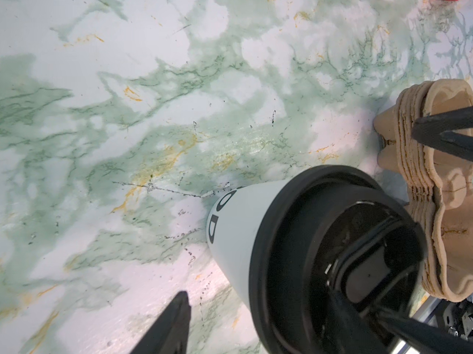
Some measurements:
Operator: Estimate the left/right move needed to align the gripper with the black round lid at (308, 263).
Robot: Right 20 mm
